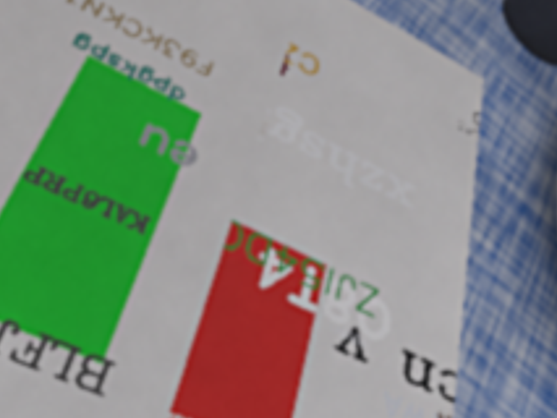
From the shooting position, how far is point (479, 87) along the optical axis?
307 millimetres

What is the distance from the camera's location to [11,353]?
15.8cm

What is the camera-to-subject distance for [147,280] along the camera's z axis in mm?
186

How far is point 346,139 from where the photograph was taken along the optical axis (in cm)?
25.2

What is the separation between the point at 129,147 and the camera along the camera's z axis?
206 millimetres

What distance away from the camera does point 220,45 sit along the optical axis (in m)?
0.247
